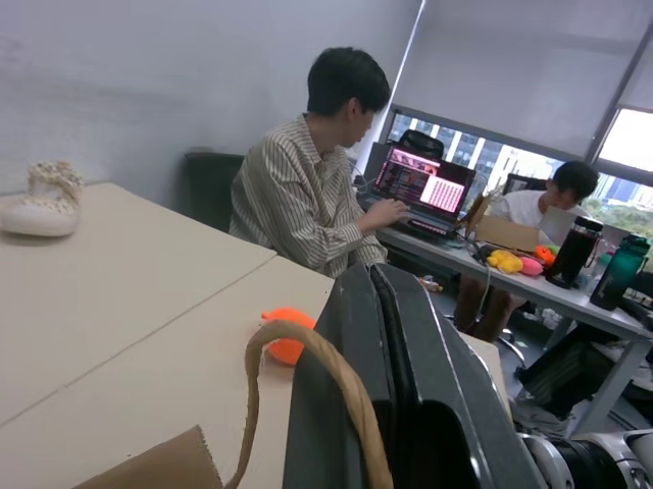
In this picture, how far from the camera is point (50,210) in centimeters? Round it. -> Around 60 centimeters.
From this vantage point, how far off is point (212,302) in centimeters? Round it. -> Around 56 centimeters.
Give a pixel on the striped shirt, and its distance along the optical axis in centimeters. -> (307,199), 105 centimeters
